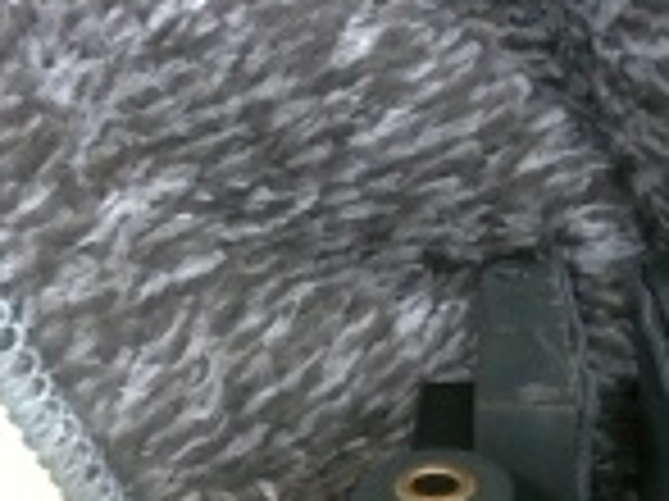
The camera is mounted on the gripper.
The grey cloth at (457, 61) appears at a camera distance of 10.5 cm.
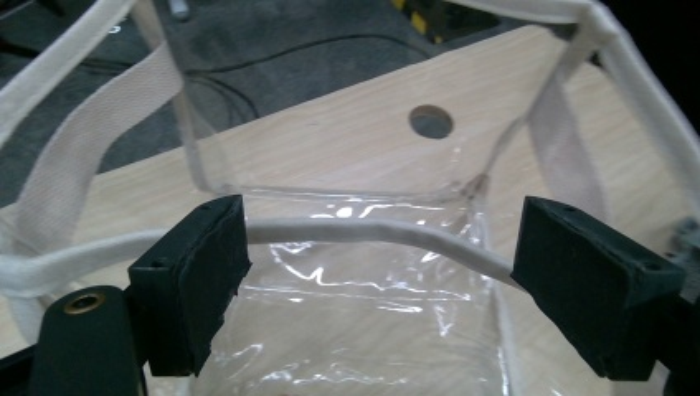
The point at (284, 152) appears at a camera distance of 36.2 cm.
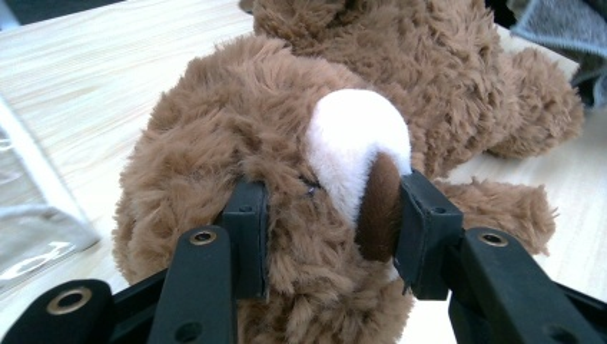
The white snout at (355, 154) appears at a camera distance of 8.8 cm.
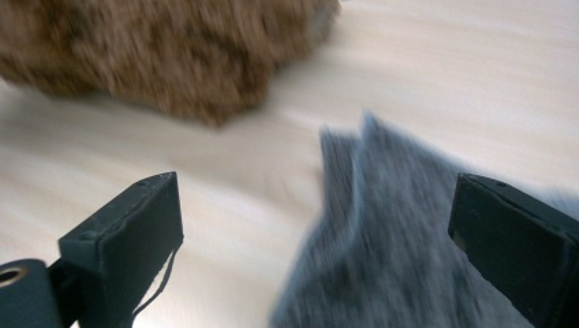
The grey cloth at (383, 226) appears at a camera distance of 16.5 cm.
